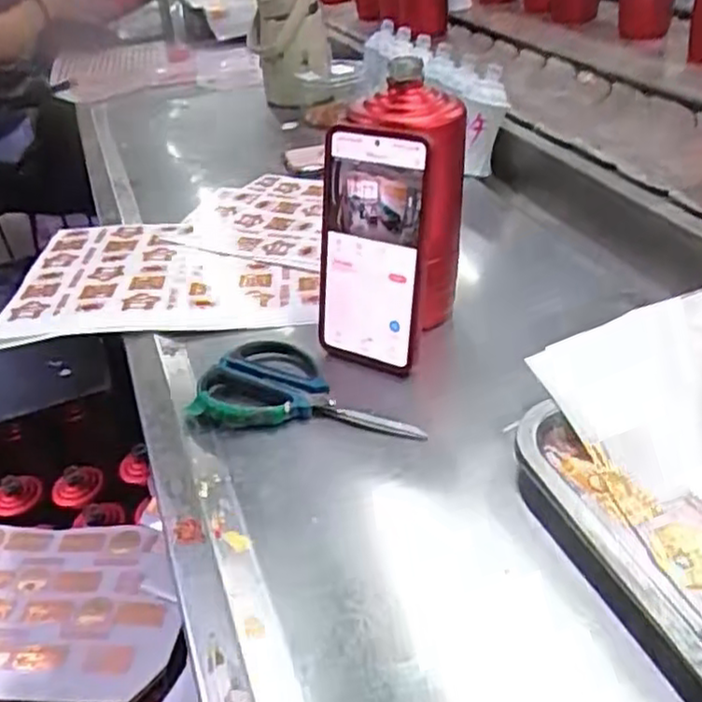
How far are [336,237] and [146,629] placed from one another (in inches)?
21.61

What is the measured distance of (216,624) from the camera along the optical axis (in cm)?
36.0

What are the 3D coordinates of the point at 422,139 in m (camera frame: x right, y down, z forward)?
(0.046, -0.137, 0.466)

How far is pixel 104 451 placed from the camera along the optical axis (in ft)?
4.12

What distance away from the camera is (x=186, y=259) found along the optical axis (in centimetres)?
69.7

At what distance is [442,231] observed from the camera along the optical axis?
52.5 cm

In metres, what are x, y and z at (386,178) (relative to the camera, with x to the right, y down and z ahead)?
(0.024, -0.116, 0.487)

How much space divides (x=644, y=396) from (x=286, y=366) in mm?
246

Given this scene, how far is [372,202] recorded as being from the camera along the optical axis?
49.8 cm

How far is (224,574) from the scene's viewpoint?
1.279ft

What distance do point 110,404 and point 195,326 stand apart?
0.70 metres

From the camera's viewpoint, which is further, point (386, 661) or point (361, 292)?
point (361, 292)

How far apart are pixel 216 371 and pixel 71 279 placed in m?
0.23

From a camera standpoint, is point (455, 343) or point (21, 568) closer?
point (455, 343)

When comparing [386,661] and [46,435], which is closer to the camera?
[386,661]

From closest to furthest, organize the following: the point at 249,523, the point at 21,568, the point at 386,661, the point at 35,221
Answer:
the point at 386,661 → the point at 249,523 → the point at 21,568 → the point at 35,221

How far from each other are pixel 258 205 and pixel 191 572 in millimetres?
503

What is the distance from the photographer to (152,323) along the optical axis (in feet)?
1.95

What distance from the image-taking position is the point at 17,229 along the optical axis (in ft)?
5.61

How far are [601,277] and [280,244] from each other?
12.06 inches

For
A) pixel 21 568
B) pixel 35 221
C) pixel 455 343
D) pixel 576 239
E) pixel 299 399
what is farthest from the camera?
pixel 35 221

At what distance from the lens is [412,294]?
1.661ft

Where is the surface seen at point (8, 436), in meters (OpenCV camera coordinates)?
(-0.578, 0.144, 1.216)
